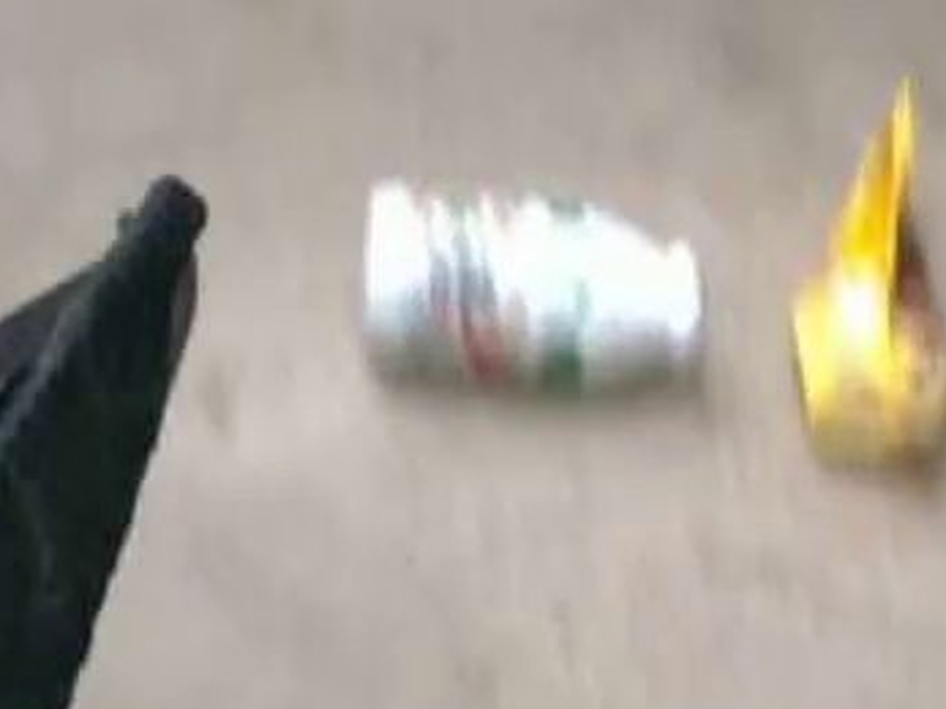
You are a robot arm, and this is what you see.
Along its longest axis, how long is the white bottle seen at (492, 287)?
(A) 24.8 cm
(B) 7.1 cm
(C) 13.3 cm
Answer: C
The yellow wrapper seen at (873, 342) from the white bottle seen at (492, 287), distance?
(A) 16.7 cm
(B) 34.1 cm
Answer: A
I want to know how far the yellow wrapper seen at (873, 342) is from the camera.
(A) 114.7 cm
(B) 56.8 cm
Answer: B
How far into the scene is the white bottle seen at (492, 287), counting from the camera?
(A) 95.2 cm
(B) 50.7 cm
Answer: B
